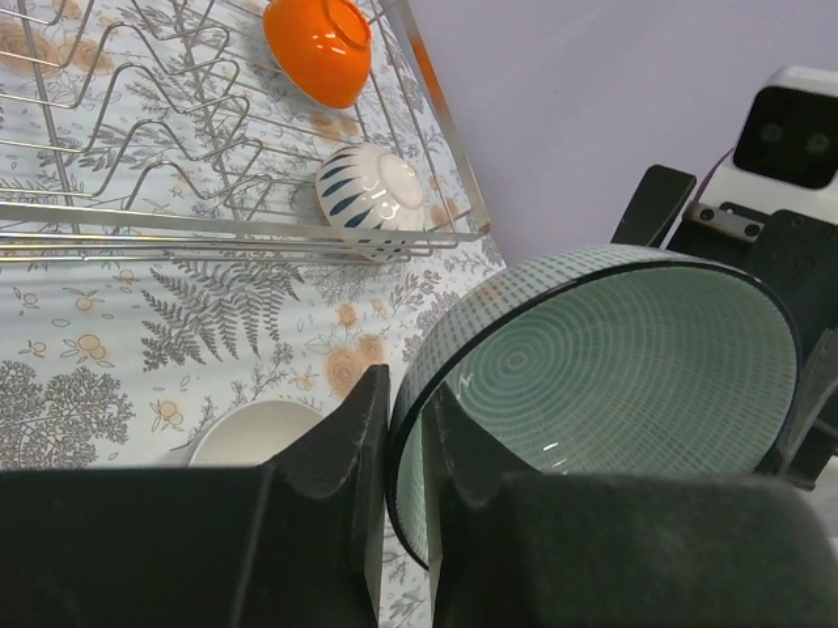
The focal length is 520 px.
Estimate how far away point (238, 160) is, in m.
0.43
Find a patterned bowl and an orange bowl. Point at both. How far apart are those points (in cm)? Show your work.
Patterned bowl: at (612, 359), depth ≈ 16.8 cm
Orange bowl: at (318, 38), depth ≈ 45.5 cm
Gap across the image ≈ 30.2 cm
Depth gap = 45.5 − 16.8 = 28.7 cm
Total distance = √(gap across the image² + depth gap²) = √(30.2² + 28.7²) = 41.7 cm
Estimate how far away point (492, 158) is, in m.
0.73
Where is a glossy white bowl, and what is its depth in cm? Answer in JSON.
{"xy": [259, 428], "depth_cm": 30.8}
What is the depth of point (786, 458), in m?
0.15
